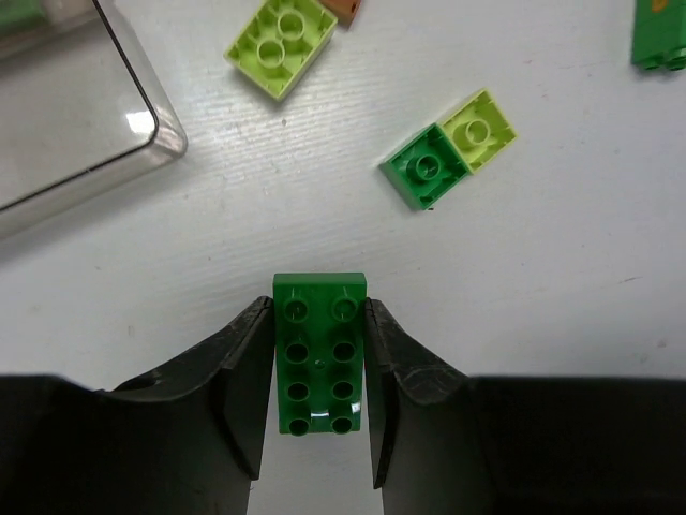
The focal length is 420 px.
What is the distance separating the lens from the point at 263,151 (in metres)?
0.224

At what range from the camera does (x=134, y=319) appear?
8.92 inches

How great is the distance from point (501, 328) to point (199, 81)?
222mm

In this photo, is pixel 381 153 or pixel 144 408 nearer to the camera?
pixel 144 408

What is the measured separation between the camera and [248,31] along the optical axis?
0.195 metres

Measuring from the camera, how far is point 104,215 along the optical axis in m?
0.217

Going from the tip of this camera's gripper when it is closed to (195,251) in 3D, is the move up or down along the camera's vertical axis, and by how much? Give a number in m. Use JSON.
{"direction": "up", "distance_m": 0.022}

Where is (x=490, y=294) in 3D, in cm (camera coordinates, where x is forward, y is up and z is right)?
(25.3, -2.0, 9.4)

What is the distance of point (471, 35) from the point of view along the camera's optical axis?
0.755ft

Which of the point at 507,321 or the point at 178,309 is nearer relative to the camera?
the point at 178,309

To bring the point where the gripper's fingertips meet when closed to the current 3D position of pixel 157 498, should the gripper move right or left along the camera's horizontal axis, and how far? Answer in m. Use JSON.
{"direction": "left", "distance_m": 0.020}

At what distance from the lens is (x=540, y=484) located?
0.029m

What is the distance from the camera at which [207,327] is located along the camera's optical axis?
0.233 m

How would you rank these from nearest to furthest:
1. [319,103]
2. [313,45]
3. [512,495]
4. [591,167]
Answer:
1. [512,495]
2. [313,45]
3. [319,103]
4. [591,167]

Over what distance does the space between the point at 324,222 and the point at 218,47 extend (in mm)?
105

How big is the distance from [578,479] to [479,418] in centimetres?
1.1

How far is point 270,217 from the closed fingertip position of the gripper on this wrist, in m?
0.094

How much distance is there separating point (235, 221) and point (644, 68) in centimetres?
24.9

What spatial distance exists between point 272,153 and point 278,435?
161mm

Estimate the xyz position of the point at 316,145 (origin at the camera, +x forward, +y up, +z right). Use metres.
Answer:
(0.227, 0.062, -0.010)

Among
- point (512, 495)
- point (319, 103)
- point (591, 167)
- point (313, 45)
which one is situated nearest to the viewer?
point (512, 495)

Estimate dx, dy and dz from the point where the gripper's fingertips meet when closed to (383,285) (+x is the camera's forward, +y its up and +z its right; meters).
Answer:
(0.094, 0.003, 0.033)

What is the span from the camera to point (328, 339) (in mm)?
144

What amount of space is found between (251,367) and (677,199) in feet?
0.958

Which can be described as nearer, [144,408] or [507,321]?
[144,408]

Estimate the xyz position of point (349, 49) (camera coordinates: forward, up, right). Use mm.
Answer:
(222, 112, 8)

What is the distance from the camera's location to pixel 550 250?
255 mm
